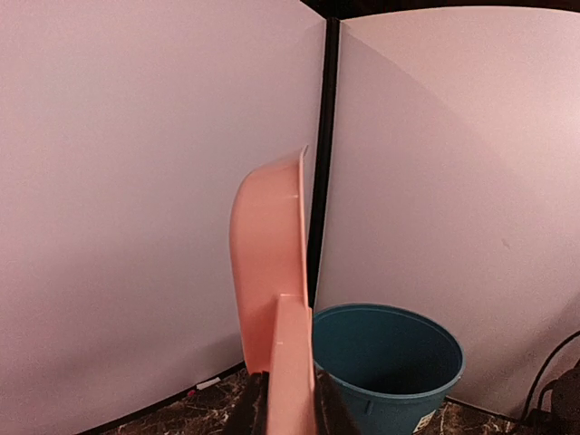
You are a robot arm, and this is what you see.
Compute the norm of the vector from the spot at pixel 205,391 to the spot at pixel 164,256. Give it in centimeters. Answer in a sentence.
=> I get 32.8 centimetres.
What's the z-distance of the spot at pixel 205,391 from the camera? Give it in centimeters. Tell me briefly.
=> Somewhere near 61.0 centimetres.
The spot at pixel 358,170 vs the spot at pixel 164,256: how much deeper into the scene is the first? Give it in centimeters. Answer in a sentence.
=> That's about 24.9 centimetres.
I'm trying to figure out how much farther back the spot at pixel 333,353 is than the spot at pixel 39,315. Any idea? Give it in centimeters. Answer in a sentence.
=> Depth difference is 14.9 centimetres.
Looking at this photo, is the spot at pixel 518,330 farther from the camera than the spot at pixel 160,76?
=> yes
I'd like to know the distance between the spot at pixel 358,170 and the spot at pixel 160,76. Give it in centimeters. Answer in a sentence.
=> My estimate is 53.4 centimetres.
